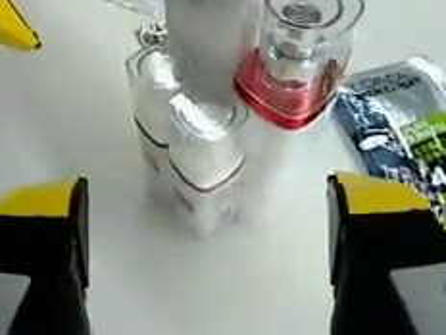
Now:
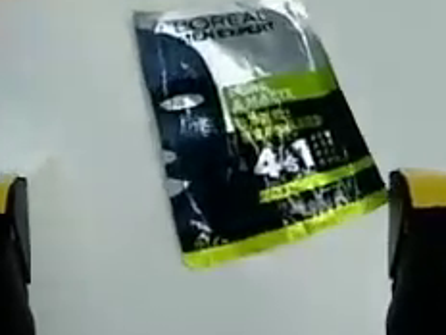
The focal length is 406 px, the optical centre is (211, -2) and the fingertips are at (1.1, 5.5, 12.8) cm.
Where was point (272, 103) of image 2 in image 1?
[432, 135]
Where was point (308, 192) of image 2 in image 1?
out of view
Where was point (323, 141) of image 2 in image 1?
out of view
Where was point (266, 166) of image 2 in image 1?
[439, 179]
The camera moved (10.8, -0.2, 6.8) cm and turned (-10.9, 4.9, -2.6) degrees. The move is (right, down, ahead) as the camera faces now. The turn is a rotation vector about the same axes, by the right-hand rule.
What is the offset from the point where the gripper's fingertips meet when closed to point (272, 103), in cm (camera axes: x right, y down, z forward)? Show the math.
In image 1: (432, 135)
Lens distortion: too large to triangulate
Estimated depth ≈ 23.0 cm
Right of the camera ≈ 3.6 cm
Down from the camera ≈ 6.1 cm
Offset = (right, down, depth) - fingertips = (3.6, 6.1, 23.0) - (1.1, 5.5, 12.8) = (2.5, 0.6, 10.2) cm
Would the fingertips close on that exact spot? no
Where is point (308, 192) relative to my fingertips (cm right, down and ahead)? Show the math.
In image 1: out of view, so can't triangulate
Estimated depth ≈ 19.7 cm
Right of the camera ≈ 5.3 cm
Down from the camera ≈ 10.4 cm
Offset = (right, down, depth) - fingertips = (5.3, 10.4, 19.7) - (1.1, 5.5, 12.8) = (4.2, 4.9, 6.9) cm
Would the fingertips close on that exact spot? no
